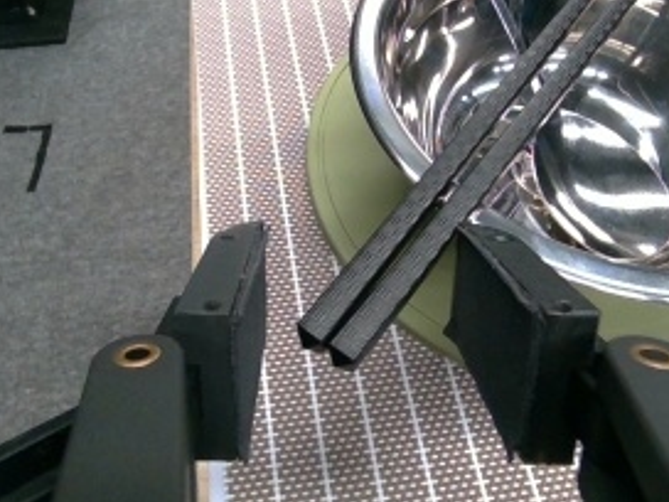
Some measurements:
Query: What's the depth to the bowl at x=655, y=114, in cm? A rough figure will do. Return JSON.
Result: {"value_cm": 18}
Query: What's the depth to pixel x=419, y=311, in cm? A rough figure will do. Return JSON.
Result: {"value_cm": 15}
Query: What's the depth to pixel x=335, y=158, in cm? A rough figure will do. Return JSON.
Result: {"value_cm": 18}
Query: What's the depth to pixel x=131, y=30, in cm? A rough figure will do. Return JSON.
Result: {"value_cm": 117}
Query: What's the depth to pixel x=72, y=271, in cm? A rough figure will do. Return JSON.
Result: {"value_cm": 90}
